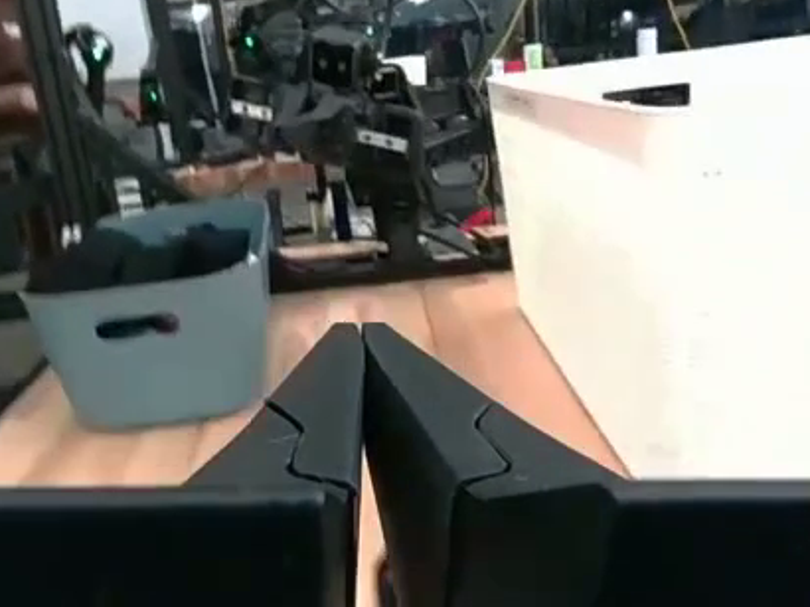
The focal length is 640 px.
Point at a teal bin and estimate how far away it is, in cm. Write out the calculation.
Position in the image: (153, 346)
Edge pixels: (38, 332), (268, 302)
Apparent span = √((268 − 38)² + (332 − 302)²) = 232 px
Real span ≈ 16.9 cm
Depth = focal length × real span / apparent span = 640 × 16.9 / 232 = 46.6 cm
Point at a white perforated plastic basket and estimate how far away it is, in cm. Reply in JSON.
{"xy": [729, 220], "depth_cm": 25.9}
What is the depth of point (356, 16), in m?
0.62
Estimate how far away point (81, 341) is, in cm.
46.2
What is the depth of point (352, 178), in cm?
73.5
